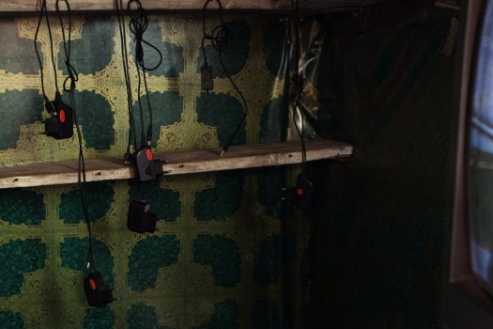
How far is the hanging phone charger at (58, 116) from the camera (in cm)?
304.7
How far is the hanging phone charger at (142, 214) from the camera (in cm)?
316.2
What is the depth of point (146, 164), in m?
3.025
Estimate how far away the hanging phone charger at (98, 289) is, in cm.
318.8
